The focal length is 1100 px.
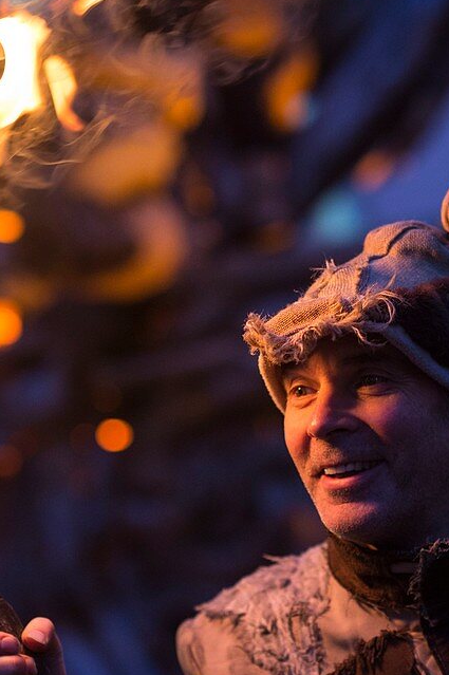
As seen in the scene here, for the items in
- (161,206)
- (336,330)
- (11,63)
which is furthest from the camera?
(161,206)

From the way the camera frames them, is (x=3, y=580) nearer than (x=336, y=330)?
No

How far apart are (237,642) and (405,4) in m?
3.56

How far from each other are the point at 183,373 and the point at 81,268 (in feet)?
1.82

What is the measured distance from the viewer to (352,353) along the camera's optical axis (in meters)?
1.38

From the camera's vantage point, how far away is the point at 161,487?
3.80 meters

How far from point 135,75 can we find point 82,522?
147cm

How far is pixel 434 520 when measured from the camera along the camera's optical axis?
1.37 m

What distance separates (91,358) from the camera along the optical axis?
3.94 m

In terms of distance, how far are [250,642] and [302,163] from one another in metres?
3.06

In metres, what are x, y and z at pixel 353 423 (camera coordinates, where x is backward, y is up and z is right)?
(-1.35, -0.11, 0.16)

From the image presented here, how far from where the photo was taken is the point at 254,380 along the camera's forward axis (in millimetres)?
3897

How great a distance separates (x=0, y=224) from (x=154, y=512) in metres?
1.12

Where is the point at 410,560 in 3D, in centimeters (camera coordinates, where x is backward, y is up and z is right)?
(-135, -28, 23)

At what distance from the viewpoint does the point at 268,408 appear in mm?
3958

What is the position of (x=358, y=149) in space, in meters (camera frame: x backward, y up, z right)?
(-4.45, 0.76, 0.54)

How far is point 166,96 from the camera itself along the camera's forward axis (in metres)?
3.58

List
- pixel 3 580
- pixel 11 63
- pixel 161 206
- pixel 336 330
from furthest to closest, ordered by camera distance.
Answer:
pixel 161 206
pixel 3 580
pixel 11 63
pixel 336 330

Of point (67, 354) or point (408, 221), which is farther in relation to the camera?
point (67, 354)

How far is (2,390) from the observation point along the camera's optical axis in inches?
145

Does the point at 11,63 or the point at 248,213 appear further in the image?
the point at 248,213

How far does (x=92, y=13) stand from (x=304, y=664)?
5.56 ft

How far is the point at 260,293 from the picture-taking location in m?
4.01
